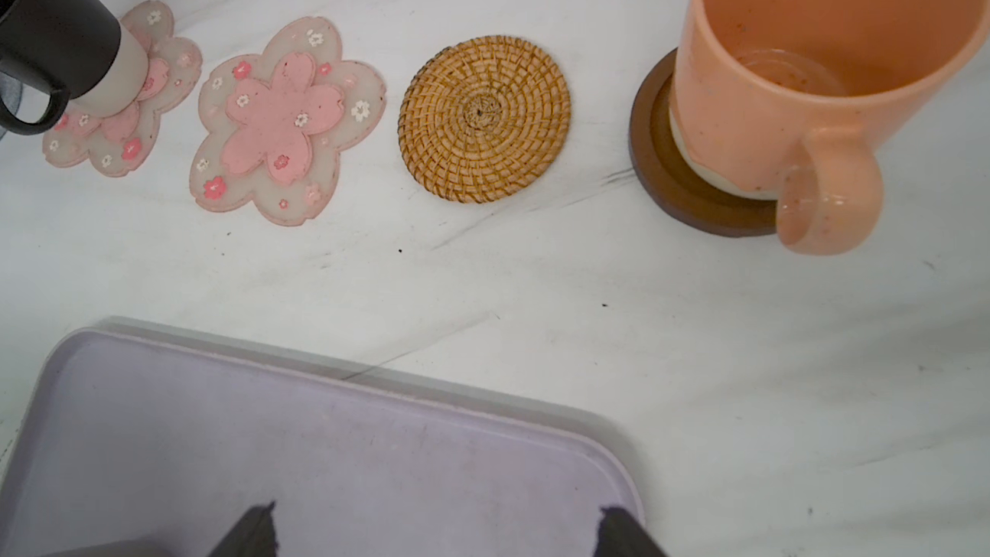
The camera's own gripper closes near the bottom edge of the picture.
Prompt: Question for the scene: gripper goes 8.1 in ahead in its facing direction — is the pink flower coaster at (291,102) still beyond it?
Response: yes

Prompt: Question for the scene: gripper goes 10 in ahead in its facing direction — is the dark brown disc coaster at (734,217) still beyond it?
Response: no

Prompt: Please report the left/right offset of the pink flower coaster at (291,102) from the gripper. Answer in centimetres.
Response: left by 10.5

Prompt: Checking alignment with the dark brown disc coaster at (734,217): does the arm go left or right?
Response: right

